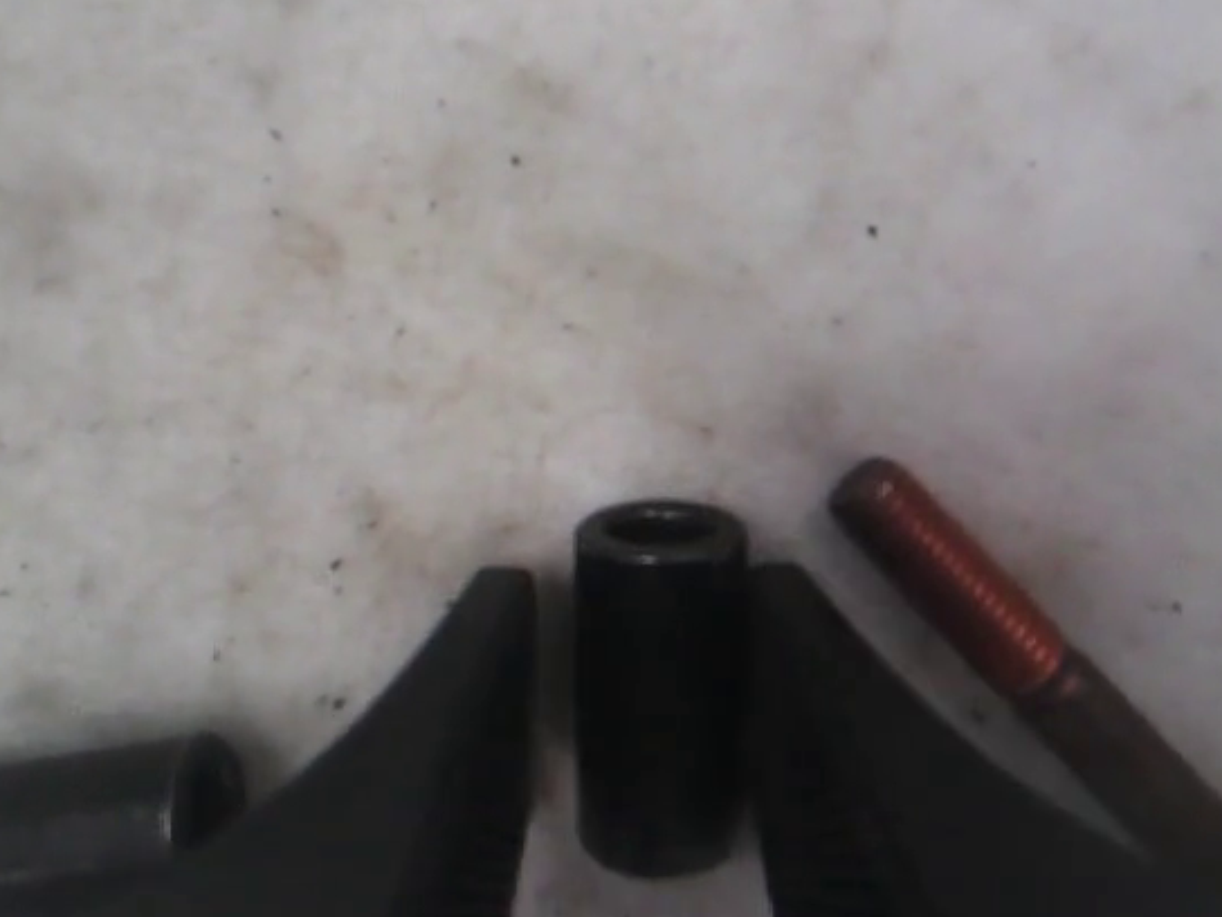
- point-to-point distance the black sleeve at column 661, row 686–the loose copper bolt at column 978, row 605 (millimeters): 34
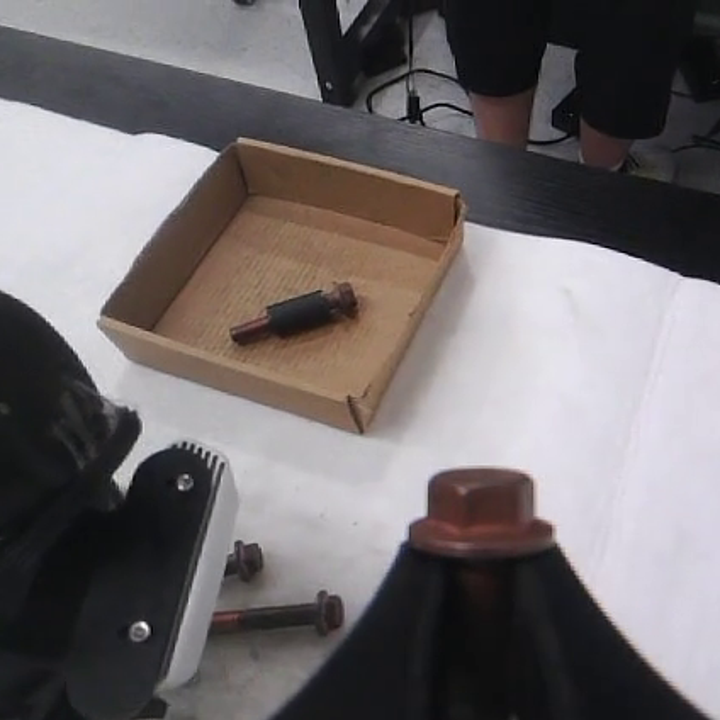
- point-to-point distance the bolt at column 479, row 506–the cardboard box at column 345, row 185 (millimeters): 440
